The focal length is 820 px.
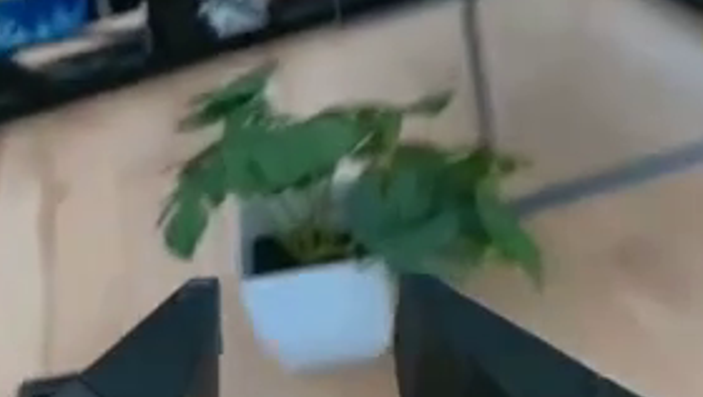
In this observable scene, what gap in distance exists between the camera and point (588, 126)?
1.753 feet

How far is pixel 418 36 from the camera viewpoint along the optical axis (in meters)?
0.68

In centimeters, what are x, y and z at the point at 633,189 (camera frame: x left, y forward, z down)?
(-15.2, 47.6, -0.5)

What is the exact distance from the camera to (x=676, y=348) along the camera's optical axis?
383mm

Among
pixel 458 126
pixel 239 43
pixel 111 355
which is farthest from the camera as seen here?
pixel 239 43

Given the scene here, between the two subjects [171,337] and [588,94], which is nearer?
[171,337]

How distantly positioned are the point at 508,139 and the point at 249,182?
10.23 inches

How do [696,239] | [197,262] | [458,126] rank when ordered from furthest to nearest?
[458,126], [197,262], [696,239]

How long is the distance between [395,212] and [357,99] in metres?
0.30

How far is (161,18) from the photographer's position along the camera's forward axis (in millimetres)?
694

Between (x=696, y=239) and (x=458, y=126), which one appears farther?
(x=458, y=126)

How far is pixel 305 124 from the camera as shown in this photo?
332mm

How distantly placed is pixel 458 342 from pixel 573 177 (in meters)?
0.42

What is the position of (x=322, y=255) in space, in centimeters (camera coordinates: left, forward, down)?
(1.5, 37.2, 2.5)

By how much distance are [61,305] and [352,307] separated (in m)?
0.20

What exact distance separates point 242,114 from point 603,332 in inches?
7.64

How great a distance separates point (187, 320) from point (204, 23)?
2.161 ft

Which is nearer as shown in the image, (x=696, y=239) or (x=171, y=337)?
(x=171, y=337)

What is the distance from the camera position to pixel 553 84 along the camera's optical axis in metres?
0.58

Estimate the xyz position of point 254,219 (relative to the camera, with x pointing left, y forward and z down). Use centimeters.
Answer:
(4.9, 39.8, 1.0)

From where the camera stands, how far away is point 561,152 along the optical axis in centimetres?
51.6

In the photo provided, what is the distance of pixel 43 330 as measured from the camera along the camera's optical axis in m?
0.45

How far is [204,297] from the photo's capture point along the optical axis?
0.10 meters
